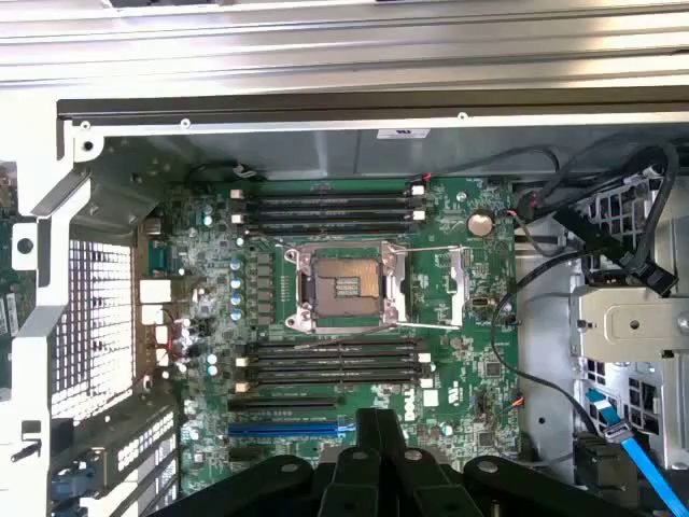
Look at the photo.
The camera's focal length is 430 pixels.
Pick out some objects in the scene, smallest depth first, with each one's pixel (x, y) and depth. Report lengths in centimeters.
1. black cable: [546, 150]; 26.6 cm
2. black cable: [643, 249]; 27.2 cm
3. black cable: [565, 169]; 28.1 cm
4. black cable: [540, 269]; 30.1 cm
5. black cable: [241, 171]; 33.8 cm
6. blue expansion slot: [255, 430]; 34.6 cm
7. black memory slot: [306, 403]; 35.1 cm
8. black memory slot: [341, 343]; 35.5 cm
9. black memory slot: [336, 363]; 35.5 cm
10. black memory slot: [310, 354]; 35.5 cm
11. green motherboard: [310, 305]; 35.5 cm
12. black memory slot: [364, 212]; 35.8 cm
13. black memory slot: [287, 219]; 35.9 cm
14. black memory slot: [304, 196]; 35.9 cm
15. black memory slot: [389, 228]; 35.9 cm
16. black memory slot: [286, 203]; 35.9 cm

